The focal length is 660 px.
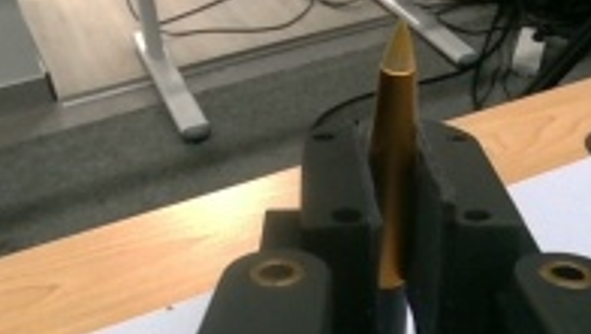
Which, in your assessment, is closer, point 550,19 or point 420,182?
point 420,182

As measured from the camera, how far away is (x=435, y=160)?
0.326 feet

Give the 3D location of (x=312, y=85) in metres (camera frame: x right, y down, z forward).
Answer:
(0.049, -0.218, 1.827)

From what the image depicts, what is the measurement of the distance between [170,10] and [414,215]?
85.30 inches

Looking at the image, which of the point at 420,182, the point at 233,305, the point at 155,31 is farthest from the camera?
the point at 155,31

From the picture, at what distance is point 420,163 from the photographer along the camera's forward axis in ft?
0.337

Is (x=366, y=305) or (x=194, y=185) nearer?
(x=366, y=305)

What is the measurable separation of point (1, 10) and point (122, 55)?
0.411 m

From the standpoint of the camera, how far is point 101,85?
183.2 centimetres

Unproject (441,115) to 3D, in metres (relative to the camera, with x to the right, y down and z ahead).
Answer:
(0.378, -0.130, 1.685)

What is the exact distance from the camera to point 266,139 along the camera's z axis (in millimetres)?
1638

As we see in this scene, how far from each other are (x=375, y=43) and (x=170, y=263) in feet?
5.542

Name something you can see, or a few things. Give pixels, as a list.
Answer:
- pen (390, 251)

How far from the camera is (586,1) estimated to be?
68.97 inches

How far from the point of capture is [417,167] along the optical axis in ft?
0.348

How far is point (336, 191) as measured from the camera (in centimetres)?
9.4

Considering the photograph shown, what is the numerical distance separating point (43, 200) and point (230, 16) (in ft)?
3.052

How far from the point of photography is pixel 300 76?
1864 millimetres
